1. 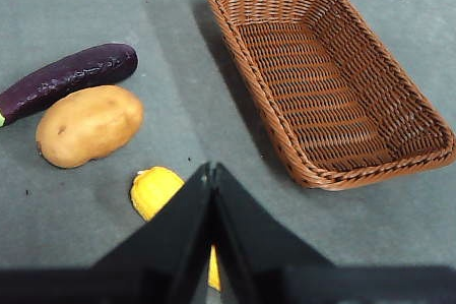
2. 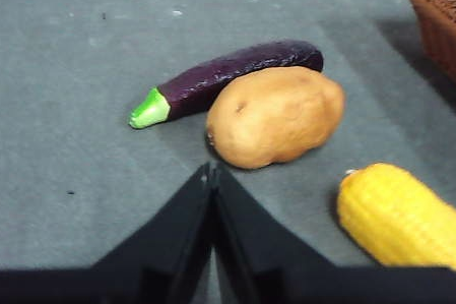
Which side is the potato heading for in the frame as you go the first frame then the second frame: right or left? Right
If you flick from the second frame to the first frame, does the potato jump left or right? Left
